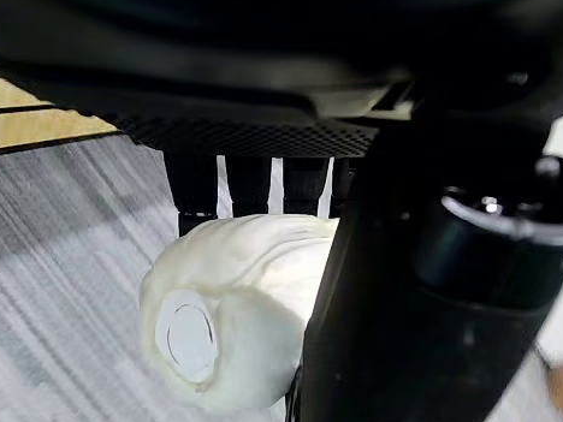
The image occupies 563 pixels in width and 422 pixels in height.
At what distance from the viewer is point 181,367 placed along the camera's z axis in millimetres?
105

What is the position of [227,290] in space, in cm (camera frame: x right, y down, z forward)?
(-1.4, 2.2, 9.9)

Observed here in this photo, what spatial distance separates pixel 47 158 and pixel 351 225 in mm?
970

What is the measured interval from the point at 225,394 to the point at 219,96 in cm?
7.6

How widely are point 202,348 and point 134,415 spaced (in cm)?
72.0

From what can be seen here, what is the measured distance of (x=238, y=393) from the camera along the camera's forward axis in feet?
0.303

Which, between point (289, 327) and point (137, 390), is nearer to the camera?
point (289, 327)

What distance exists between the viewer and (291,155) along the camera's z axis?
0.098m

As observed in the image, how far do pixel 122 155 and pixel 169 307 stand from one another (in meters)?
0.985

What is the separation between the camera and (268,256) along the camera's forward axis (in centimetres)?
10.6

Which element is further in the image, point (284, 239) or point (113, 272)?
point (113, 272)

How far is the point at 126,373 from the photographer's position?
704 mm

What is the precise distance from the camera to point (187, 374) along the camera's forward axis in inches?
4.07

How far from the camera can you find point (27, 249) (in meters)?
0.715

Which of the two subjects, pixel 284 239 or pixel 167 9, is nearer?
pixel 167 9

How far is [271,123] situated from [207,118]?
1.2 centimetres

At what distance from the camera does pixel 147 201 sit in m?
0.970

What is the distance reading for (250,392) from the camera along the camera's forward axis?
91mm

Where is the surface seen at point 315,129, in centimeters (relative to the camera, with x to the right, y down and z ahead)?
(0.7, -1.6, 7.3)

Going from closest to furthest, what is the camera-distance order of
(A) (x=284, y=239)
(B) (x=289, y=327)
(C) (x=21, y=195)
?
(B) (x=289, y=327)
(A) (x=284, y=239)
(C) (x=21, y=195)

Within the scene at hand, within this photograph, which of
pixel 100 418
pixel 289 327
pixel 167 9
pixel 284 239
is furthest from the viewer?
pixel 100 418

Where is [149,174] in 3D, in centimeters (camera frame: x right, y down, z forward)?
(-36.0, -9.7, 102.5)

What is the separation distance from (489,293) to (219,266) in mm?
78
